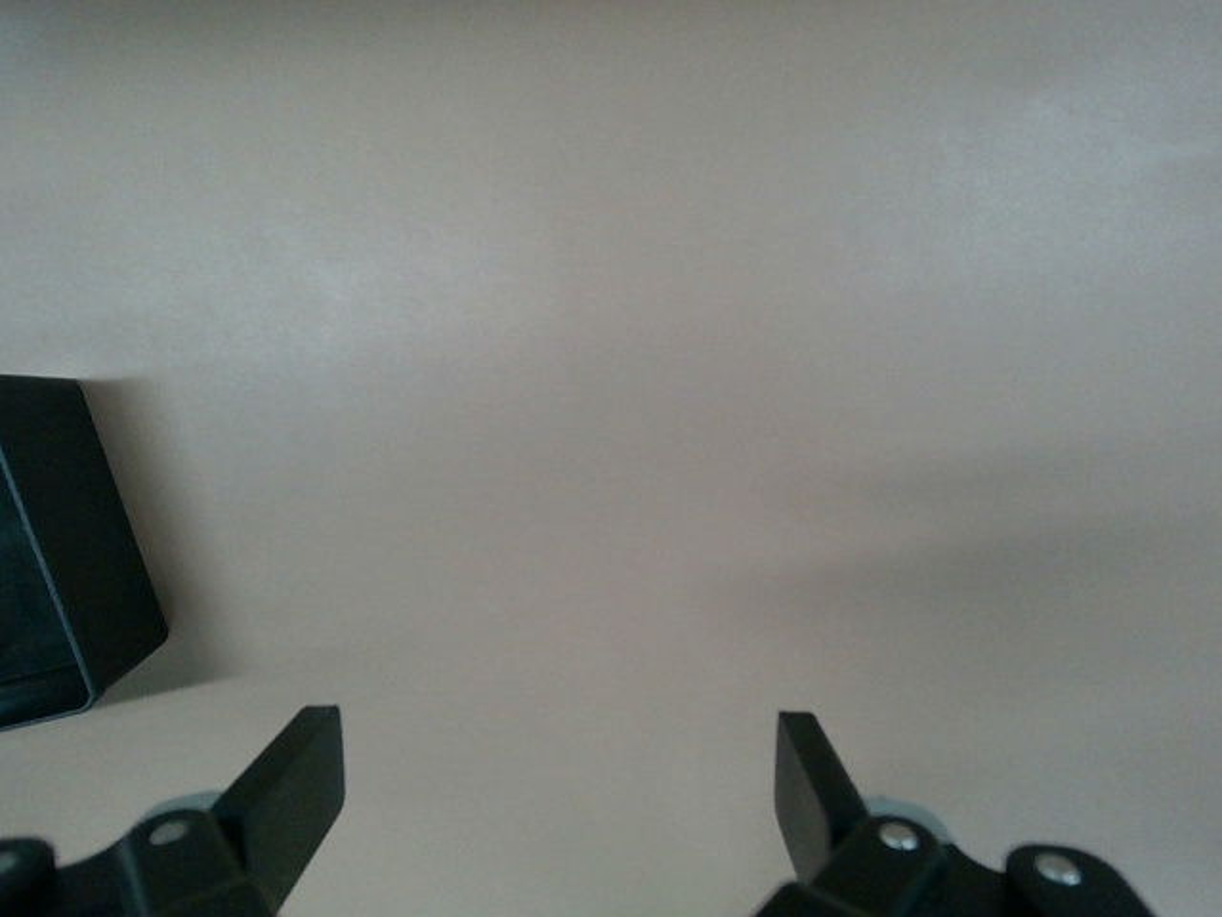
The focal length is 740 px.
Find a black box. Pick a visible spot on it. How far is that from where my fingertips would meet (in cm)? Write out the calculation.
Where the fingertips would meet: pixel (567, 730), depth ≈ 16.4 cm
Black box: pixel (83, 619), depth ≈ 50.7 cm
Ahead = object depth - fingertip depth = 50.7 - 16.4 = 34.3 cm
Right of the fingertips ≈ -35.8 cm
Down from the fingertips ≈ 5.0 cm
Distance = sqrt(ahead^2 + right^2 + down^2) = sqrt(34.3^2 + (-35.8)^2 + 5.0^2) = 49.8 cm
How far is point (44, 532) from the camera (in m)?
0.492
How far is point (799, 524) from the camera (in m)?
0.577
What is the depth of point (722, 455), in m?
0.570
